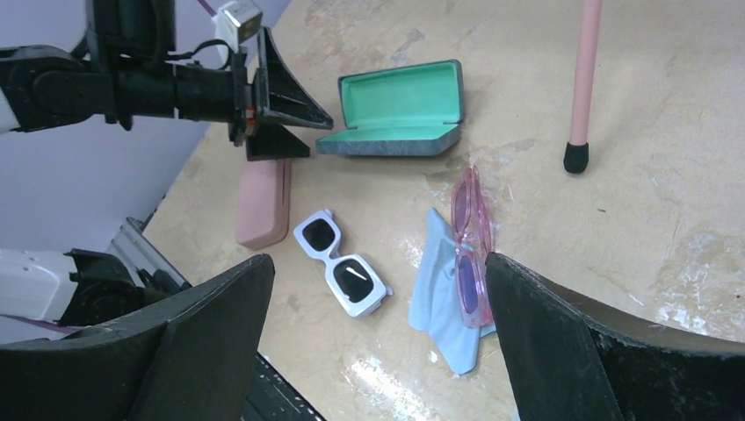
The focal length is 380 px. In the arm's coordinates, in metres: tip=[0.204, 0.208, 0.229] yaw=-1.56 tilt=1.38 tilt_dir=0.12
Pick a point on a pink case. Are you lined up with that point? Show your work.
Pink case: at (262, 224)
Going straight down, the gripper lands at: (509, 366)
Error right in the picture ≈ -0.266 m
Error up in the picture ≈ 0.186 m
Picture right, in the arm's axes = (cos(yaw), sin(yaw)) = (cos(-1.56), sin(-1.56)) = (0.011, -1.000)
Picture up, in the arm's axes = (-sin(yaw), cos(yaw)) = (1.000, 0.011)
Move = error right × picture right + error up × picture up = -0.266 × (0.011, -1.000) + 0.186 × (1.000, 0.011) = (0.183, 0.268) m
New position = tip + move = (0.204, 0.208) + (0.183, 0.268) = (0.387, 0.476) m
Distance to move = √(0.183² + 0.268²) = 0.325 m
Lined up (within 0.02 m)? 0.325 ≥ 0.02, so no
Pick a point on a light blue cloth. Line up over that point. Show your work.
Light blue cloth: at (436, 317)
Going straight down, the gripper lands at: (509, 366)
Error right in the picture ≈ -0.058 m
Error up in the picture ≈ 0.047 m
Picture right, in the arm's axes = (cos(yaw), sin(yaw)) = (cos(-1.56), sin(-1.56)) = (0.011, -1.000)
Picture up, in the arm's axes = (-sin(yaw), cos(yaw)) = (1.000, 0.011)
Move = error right × picture right + error up × picture up = -0.058 × (0.011, -1.000) + 0.047 × (1.000, 0.011) = (0.046, 0.059) m
New position = tip + move = (0.204, 0.208) + (0.046, 0.059) = (0.250, 0.267) m
Distance to move = √(0.046² + 0.059²) = 0.075 m
Lined up before moving (within 0.02 m)? 0.075 ≥ 0.02, so no
